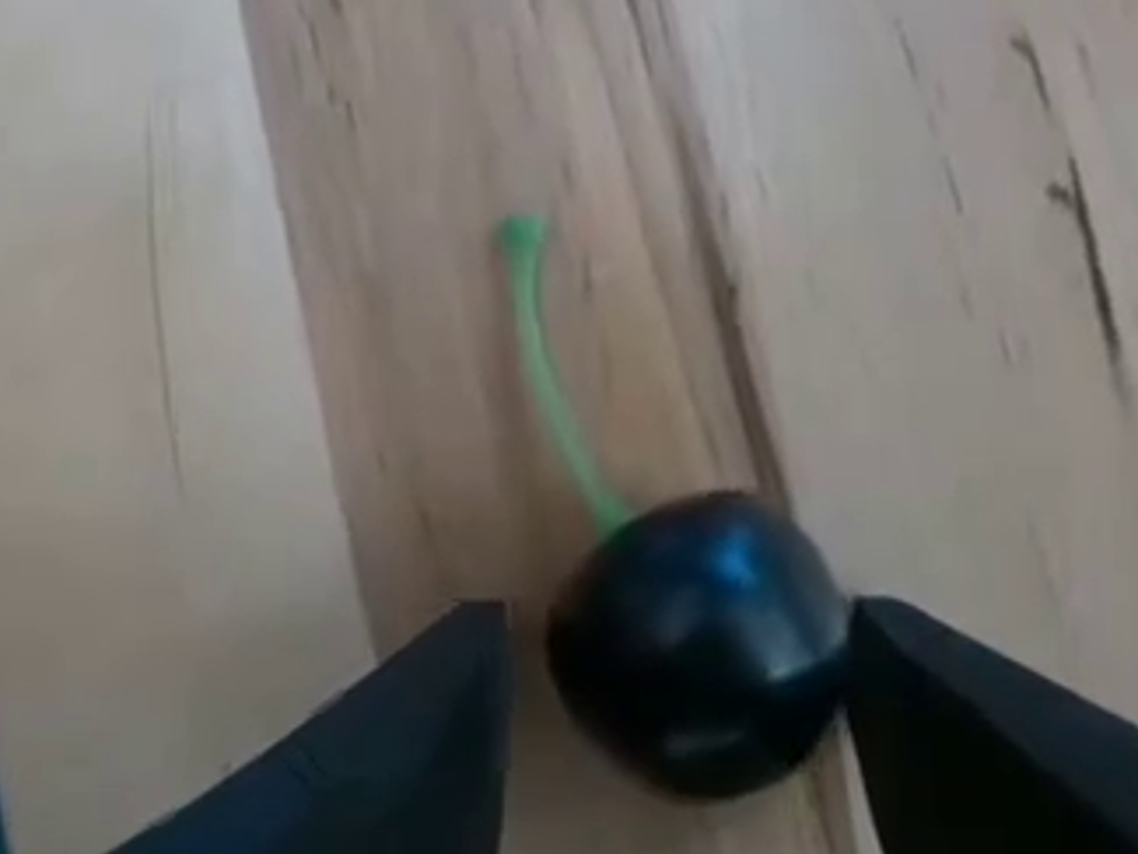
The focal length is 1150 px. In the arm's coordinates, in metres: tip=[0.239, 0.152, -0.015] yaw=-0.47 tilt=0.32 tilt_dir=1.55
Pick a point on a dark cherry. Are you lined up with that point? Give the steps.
Dark cherry: pixel (698, 659)
Spot straight below the gripper: (695, 648)
Gap right in the picture ≈ 0.001 m
Gap up in the picture ≈ 0.003 m
Picture right, in the arm's axes = (cos(yaw), sin(yaw)) = (cos(-0.47), sin(-0.47)) = (0.892, -0.453)
Picture up, in the arm's axes = (-sin(yaw), cos(yaw)) = (0.453, 0.892)
Move = gap right × picture right + gap up × picture up = 0.001 × (0.892, -0.453) + 0.003 × (0.453, 0.892) = (0.002, 0.002) m
Goal = tip + move = (0.239, 0.152) + (0.002, 0.002) = (0.241, 0.154) m
Distance to move = √(0.002² + 0.002²) = 0.003 m
Lined up (within 0.02 m)? 0.003 < 0.02, so yes
